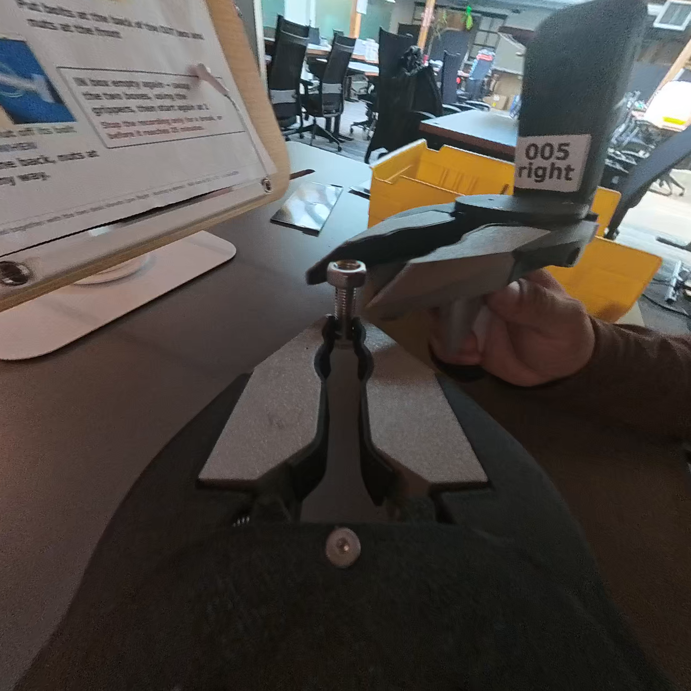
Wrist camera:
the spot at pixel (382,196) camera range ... 32.2 centimetres.
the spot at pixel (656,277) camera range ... 230.0 centimetres.
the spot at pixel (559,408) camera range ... 25.2 centimetres.
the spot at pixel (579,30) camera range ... 12.9 centimetres.
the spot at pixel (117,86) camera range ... 18.6 centimetres.
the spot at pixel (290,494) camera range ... 7.1 centimetres.
